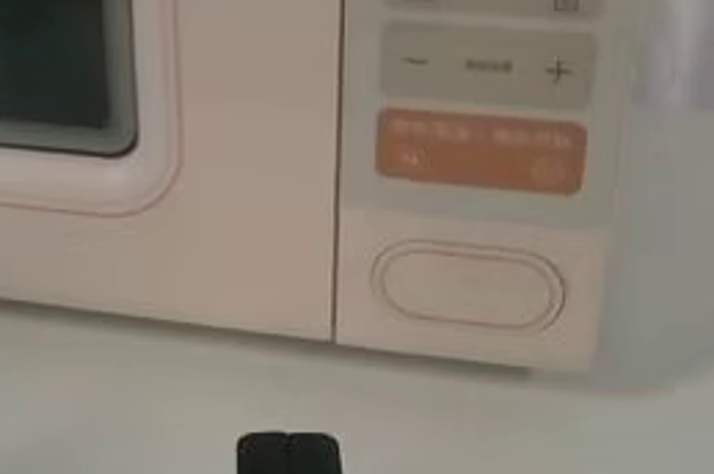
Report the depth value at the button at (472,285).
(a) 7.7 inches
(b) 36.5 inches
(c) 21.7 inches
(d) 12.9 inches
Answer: d
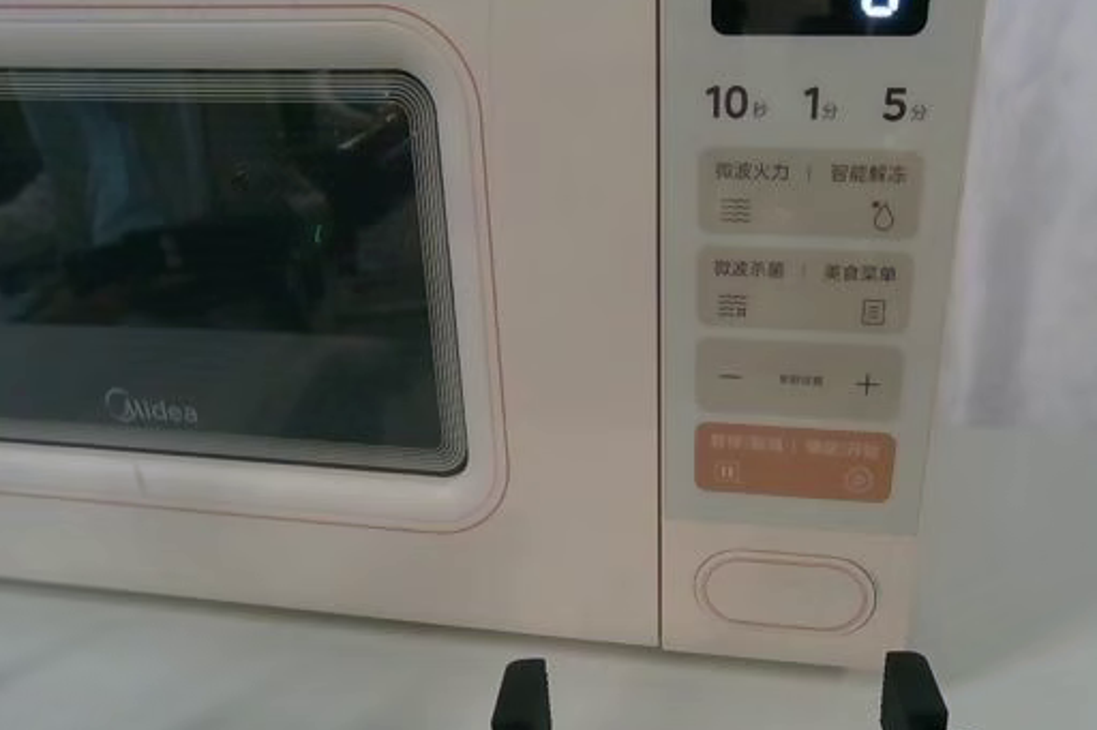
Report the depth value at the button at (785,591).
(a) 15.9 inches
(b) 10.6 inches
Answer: b
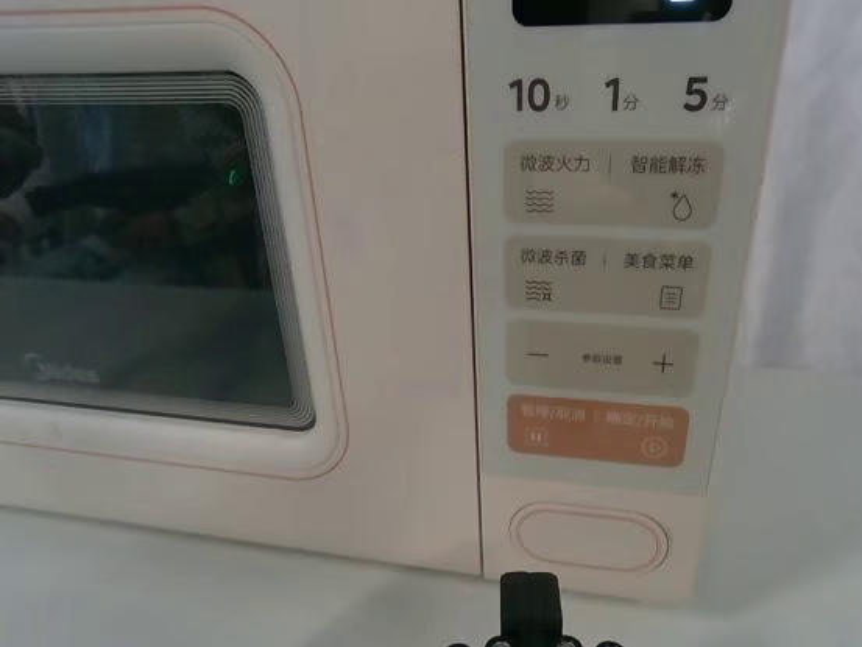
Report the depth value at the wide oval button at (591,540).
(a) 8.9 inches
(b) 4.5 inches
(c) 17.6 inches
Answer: a
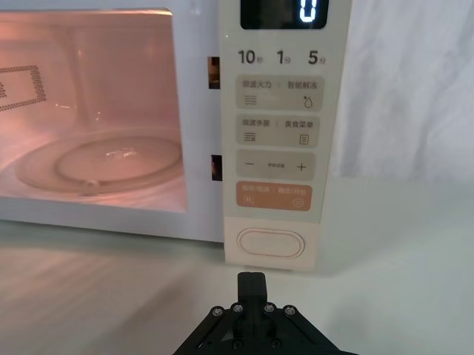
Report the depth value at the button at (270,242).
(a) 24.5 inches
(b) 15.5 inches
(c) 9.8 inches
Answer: c
